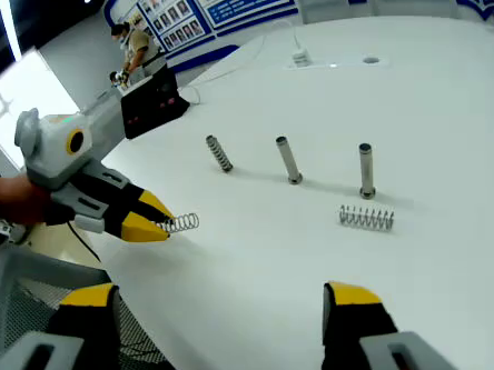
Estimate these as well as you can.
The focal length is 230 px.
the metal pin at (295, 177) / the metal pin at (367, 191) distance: 83 millimeters
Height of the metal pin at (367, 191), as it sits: 57 millimeters
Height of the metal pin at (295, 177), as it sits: 56 millimeters
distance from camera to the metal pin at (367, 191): 190 millimeters
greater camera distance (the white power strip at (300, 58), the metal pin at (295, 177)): the white power strip
